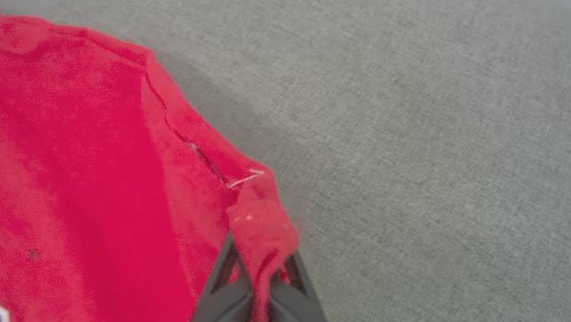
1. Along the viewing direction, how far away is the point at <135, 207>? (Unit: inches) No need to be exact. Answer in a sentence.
In this image, the depth of the point at <135, 207> is roughly 7 in.
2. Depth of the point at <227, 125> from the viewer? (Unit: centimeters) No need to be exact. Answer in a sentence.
The depth of the point at <227, 125> is 19 cm.
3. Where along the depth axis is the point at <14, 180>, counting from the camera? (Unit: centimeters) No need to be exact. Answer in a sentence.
The distance from the camera to the point at <14, 180> is 17 cm.
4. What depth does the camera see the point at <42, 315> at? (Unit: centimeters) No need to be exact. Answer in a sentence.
In this image, the depth of the point at <42, 315> is roughly 15 cm.
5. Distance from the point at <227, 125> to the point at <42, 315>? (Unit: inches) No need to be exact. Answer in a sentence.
Measured point to point, the point at <42, 315> and the point at <227, 125> are 5 in apart.
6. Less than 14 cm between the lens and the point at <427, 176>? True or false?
false
